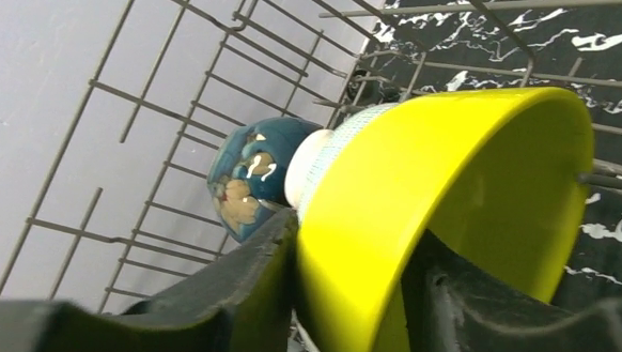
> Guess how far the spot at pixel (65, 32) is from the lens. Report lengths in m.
~0.437 m
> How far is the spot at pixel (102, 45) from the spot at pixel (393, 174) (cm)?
~42.9 cm
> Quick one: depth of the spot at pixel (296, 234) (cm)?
~13.0 cm
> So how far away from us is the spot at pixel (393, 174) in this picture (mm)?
~102 mm
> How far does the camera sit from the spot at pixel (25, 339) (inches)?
~1.3 in
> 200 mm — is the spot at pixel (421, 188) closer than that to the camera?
Yes
